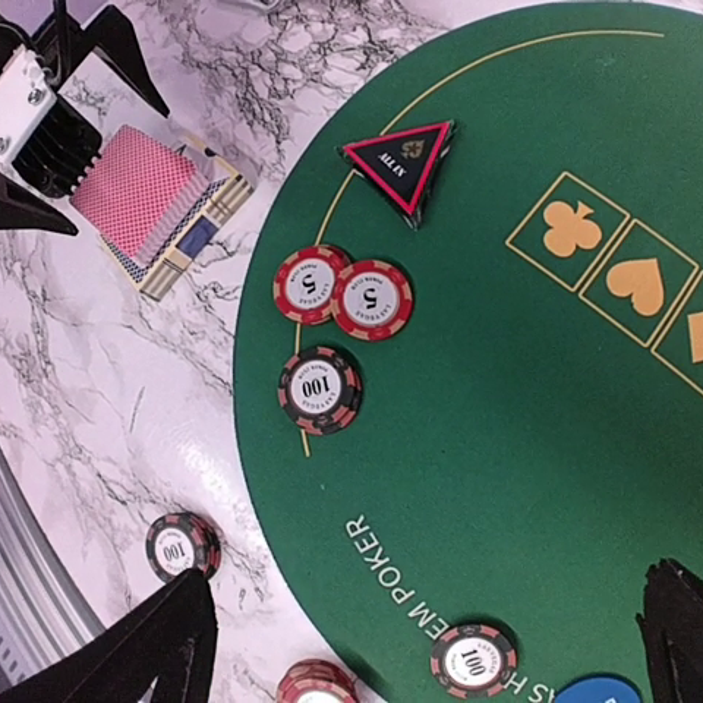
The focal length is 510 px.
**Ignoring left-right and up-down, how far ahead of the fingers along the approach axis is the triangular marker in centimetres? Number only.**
21.3

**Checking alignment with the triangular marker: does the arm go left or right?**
left

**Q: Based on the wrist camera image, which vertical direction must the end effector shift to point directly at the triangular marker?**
up

